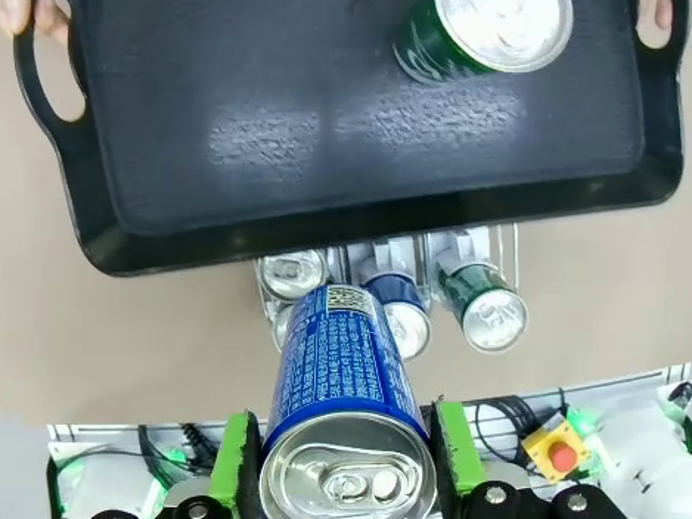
point-to-point distance pixel (689, 394)–the can at (346, 419): 0.833 m
estimated 3D distance, the tray at (278, 95) to pixel (447, 320): 0.323 m
nearer to lens (the tray at (278, 95) / pixel (689, 394)): the tray at (278, 95)
estimated depth of pixel (340, 469): 0.127 m
range pixel (562, 369) to pixel (340, 469): 0.511 m
lens-to-pixel (73, 279) distance: 0.533 m
